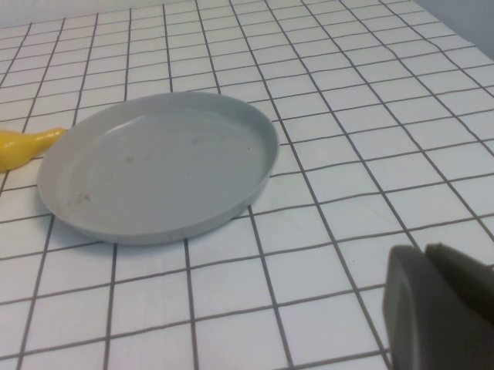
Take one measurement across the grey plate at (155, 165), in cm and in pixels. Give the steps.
True size ≈ 19.3 cm
Edges: (39, 194), (278, 144)
Size in the image = √((278 − 39)² + (194 − 144)²) = 244 px
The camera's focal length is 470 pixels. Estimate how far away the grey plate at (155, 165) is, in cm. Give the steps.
Distance from the camera = focal length × true size ÷ size in the image = 470 × 19.3 ÷ 244 = 37.2 cm
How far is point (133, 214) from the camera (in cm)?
35.5
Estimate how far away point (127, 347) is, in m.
0.273
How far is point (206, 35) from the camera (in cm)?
65.1
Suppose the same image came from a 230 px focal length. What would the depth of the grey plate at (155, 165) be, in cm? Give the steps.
Distance from the camera = focal length × true size ÷ size in the image = 230 × 19.3 ÷ 244 = 18.2 cm
